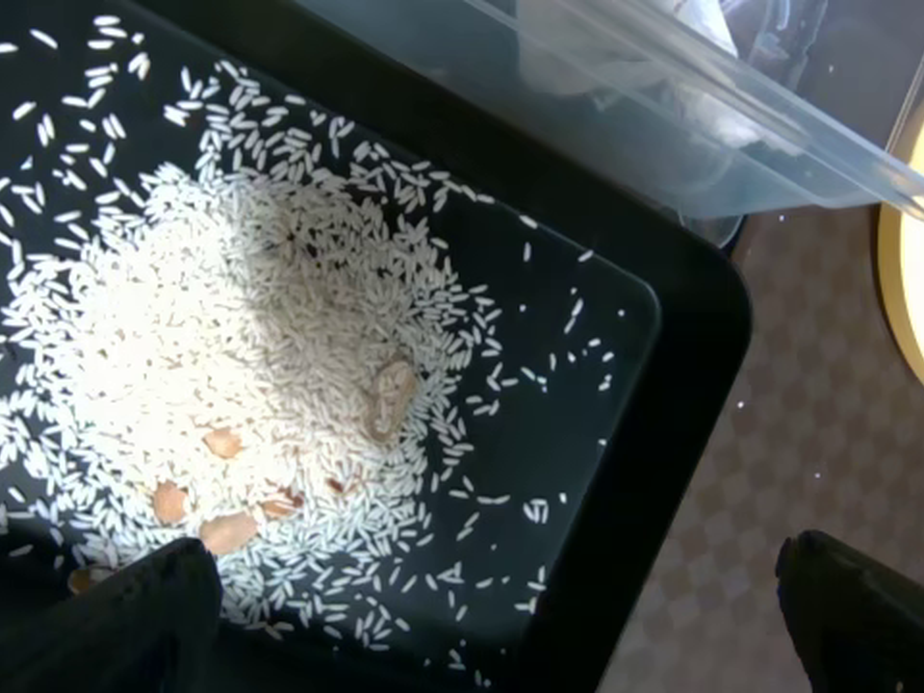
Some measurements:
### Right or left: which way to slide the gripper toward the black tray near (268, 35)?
left

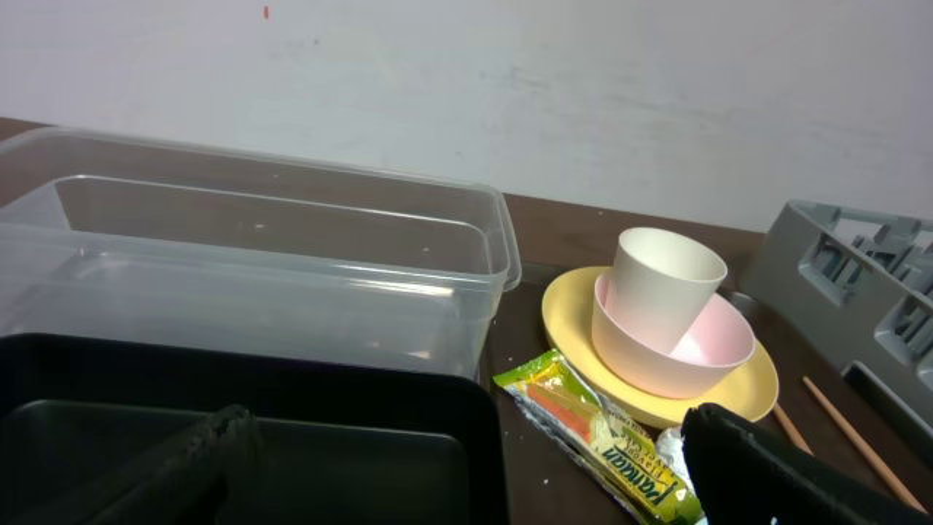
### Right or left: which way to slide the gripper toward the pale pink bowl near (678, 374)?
right

